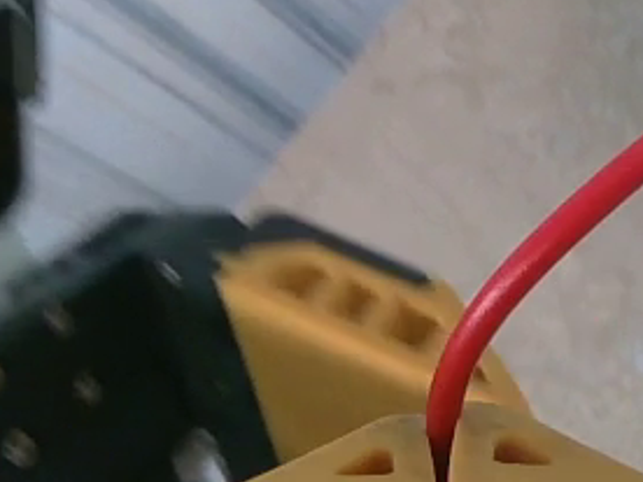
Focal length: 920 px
The depth at the point at (15, 138) is 15.1 cm.
The distance from the camera to the point at (92, 445) comes out to 17.7 cm.
Of the point at (131, 33) and the point at (147, 452), the more distant from the viewpoint is the point at (131, 33).
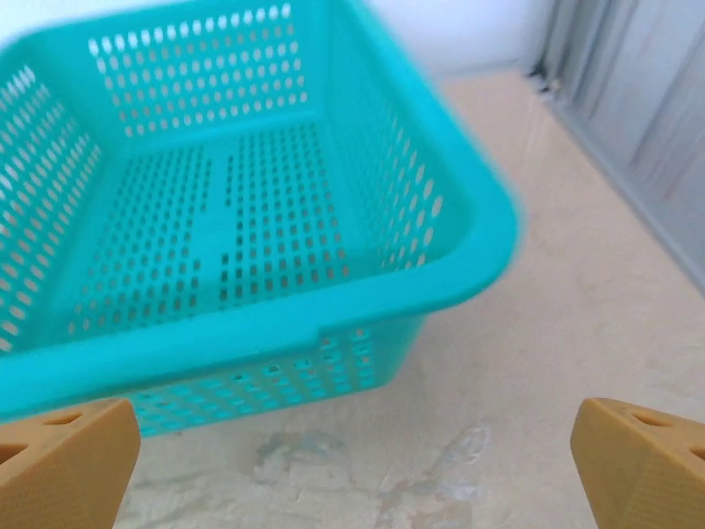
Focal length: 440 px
The depth at the point at (555, 440) is 21.3 cm.
The distance from the camera to the point at (133, 224) comes out to 33.4 cm.
Of the point at (169, 49) and the point at (555, 256), the more distant from the viewpoint is the point at (169, 49).
